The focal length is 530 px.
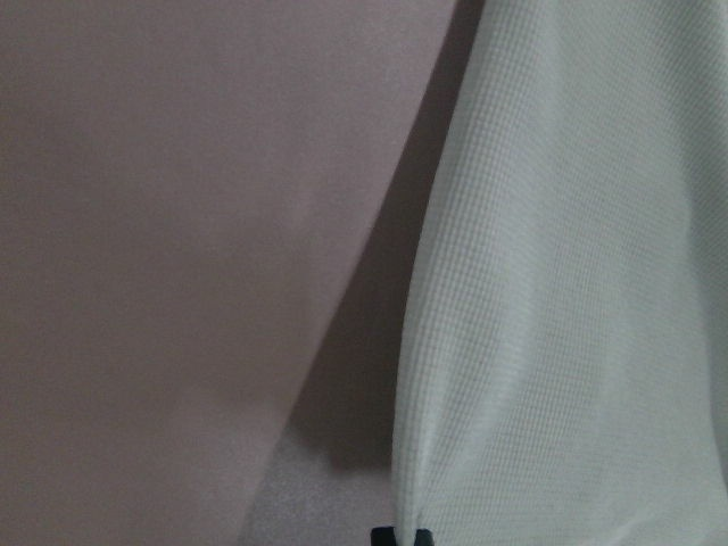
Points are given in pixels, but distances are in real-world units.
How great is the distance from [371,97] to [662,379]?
6.72 inches

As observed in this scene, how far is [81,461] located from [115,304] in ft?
0.14

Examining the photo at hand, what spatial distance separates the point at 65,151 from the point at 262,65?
0.05m

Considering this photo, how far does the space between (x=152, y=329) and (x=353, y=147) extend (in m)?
0.07

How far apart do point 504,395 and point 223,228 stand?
0.338 ft

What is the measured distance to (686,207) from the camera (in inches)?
8.40

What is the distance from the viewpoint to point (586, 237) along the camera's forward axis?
0.19 meters

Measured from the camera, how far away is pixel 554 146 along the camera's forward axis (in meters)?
0.18

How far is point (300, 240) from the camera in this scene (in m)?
0.15

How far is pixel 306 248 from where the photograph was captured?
0.15 meters

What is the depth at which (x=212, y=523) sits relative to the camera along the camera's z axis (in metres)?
0.16

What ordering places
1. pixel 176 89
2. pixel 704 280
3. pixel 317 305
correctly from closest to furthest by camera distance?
1. pixel 176 89
2. pixel 317 305
3. pixel 704 280

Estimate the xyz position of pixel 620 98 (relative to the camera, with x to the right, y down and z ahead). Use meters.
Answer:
(0.092, -0.064, 0.190)

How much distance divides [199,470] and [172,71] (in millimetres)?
109

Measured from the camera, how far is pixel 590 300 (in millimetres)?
196

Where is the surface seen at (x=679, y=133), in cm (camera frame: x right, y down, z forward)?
(12.2, -5.5, 20.5)

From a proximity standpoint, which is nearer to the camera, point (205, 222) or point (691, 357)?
point (205, 222)

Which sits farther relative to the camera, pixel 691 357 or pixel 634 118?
pixel 691 357

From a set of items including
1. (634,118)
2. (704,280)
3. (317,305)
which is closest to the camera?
(317,305)

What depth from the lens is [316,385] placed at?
162 millimetres

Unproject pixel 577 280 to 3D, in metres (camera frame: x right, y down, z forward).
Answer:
(0.077, 0.002, 0.191)

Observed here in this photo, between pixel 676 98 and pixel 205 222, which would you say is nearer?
pixel 205 222

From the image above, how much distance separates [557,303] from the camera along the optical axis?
18.6cm
